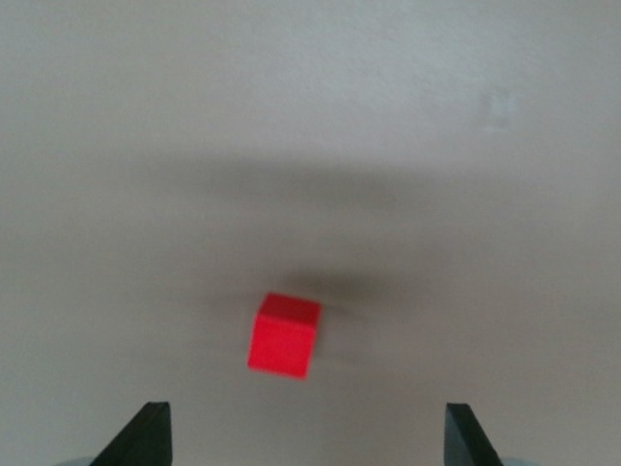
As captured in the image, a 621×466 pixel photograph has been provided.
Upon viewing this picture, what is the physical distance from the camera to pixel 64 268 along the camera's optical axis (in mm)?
431

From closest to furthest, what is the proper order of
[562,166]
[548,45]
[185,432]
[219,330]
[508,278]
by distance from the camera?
[548,45], [562,166], [508,278], [219,330], [185,432]

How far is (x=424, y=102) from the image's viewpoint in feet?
1.184

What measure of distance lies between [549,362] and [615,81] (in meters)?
0.245

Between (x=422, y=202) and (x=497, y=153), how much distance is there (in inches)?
2.81

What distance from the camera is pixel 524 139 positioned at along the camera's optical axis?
1.182 feet

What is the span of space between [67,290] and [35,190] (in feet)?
0.306

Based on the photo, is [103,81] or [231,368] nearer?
[103,81]

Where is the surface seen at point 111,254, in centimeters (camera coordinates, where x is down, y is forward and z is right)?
(1.9, 42.3, -17.6)

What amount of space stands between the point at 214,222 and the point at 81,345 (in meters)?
0.184

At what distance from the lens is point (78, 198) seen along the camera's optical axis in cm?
41.2

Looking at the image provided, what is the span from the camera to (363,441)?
45.2cm

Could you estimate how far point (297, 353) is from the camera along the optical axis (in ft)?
1.239

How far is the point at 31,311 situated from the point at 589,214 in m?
0.504

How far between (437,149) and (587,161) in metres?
0.121

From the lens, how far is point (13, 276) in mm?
438

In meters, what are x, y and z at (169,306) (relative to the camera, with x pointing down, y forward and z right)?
(0.068, 0.432, -0.128)

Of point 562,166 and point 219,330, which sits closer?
point 562,166

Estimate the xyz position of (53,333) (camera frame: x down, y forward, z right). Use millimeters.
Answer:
(95, 451, -242)

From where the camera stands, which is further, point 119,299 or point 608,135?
point 119,299

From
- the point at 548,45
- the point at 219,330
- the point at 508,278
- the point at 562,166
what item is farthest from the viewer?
the point at 219,330

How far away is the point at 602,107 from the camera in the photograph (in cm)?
34.8

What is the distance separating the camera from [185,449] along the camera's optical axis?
474mm
